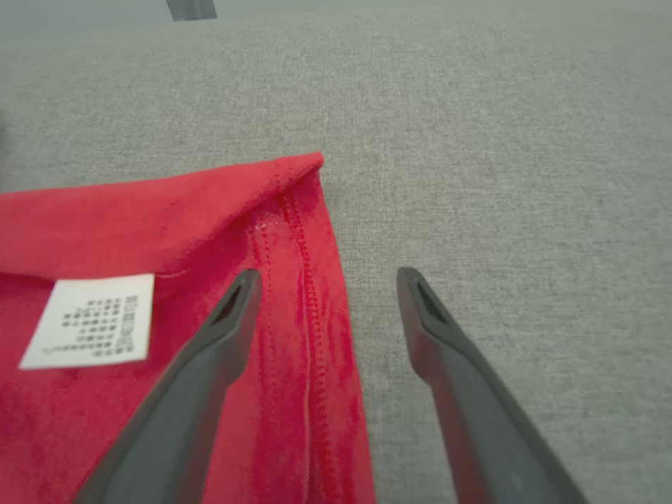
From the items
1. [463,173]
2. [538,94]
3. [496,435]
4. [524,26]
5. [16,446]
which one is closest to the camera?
[496,435]

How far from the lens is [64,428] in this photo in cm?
9.7

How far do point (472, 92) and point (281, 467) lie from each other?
194mm

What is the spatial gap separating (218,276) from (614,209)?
161 millimetres

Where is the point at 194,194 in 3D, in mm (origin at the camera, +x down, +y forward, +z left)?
(-21, 125, 52)

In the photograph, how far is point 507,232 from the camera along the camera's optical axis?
0.14 metres

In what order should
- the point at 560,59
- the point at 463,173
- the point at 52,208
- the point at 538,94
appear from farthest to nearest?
1. the point at 560,59
2. the point at 538,94
3. the point at 463,173
4. the point at 52,208

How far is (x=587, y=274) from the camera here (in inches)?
5.14

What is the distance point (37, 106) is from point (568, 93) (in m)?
0.30

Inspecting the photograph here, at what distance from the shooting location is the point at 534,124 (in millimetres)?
174

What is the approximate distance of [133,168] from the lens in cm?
15.8

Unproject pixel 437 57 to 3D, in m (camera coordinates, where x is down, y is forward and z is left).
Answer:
(-0.117, 0.208, -0.060)

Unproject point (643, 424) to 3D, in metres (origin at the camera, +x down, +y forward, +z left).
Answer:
(0.052, 0.106, -0.093)

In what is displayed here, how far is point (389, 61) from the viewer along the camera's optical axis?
205 millimetres

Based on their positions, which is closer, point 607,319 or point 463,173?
point 607,319

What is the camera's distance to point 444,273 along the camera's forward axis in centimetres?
13.0

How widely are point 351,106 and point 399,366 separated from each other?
13.3 cm

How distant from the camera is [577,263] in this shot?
133mm

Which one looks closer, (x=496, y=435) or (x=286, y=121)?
(x=496, y=435)

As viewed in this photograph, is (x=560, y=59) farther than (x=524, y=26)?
No

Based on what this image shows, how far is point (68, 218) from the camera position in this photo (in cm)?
11.7

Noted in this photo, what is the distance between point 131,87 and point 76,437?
18.7cm

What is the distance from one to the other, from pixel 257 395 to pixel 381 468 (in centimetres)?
4.2
